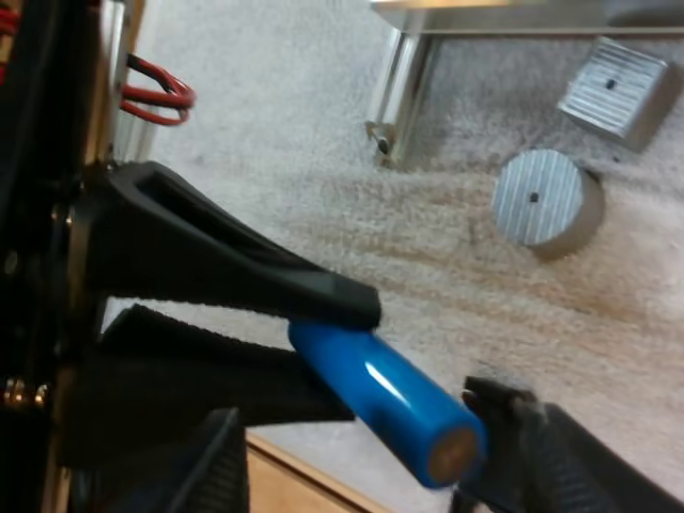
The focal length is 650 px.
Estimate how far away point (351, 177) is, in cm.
45.2
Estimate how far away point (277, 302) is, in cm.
15.7
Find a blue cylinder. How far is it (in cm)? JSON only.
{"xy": [433, 433], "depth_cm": 13.5}
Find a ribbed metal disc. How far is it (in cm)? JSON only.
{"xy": [547, 203], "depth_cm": 32.2}
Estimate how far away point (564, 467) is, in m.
0.092
